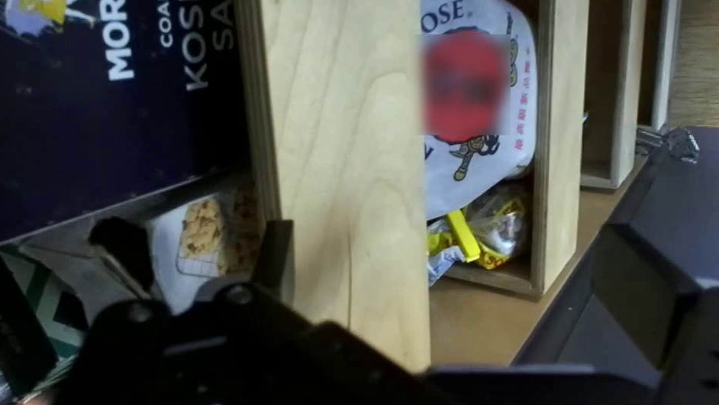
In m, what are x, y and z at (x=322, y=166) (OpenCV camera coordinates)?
(-0.014, -0.013, 0.203)

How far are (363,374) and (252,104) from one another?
11.6 cm

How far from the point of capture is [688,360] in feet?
0.302

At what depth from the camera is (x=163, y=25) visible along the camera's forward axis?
184 millimetres

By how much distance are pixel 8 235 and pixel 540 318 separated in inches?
15.90

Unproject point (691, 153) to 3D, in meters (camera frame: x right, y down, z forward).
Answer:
(0.518, -0.077, 0.895)

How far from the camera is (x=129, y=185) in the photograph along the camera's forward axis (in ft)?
0.602

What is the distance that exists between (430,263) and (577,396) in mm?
402

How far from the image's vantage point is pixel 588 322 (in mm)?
467

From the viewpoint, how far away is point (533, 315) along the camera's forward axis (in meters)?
0.469

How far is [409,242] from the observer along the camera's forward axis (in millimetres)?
268

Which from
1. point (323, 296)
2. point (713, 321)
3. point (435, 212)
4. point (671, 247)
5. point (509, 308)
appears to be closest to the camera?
point (713, 321)

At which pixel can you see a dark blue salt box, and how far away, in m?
[74,56], 0.160 m

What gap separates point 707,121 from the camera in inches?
47.57

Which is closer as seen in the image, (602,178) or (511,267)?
(511,267)

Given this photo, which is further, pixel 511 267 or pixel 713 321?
pixel 511 267

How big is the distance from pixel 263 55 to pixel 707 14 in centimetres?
126.6

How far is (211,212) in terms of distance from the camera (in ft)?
0.673
